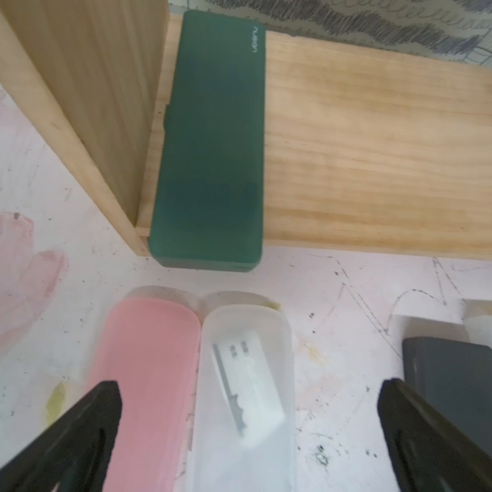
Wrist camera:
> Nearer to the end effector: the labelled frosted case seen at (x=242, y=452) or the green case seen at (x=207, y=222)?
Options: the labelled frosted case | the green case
the green case
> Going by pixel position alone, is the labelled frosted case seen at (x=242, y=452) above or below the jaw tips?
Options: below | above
below
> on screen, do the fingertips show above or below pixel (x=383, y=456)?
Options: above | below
above
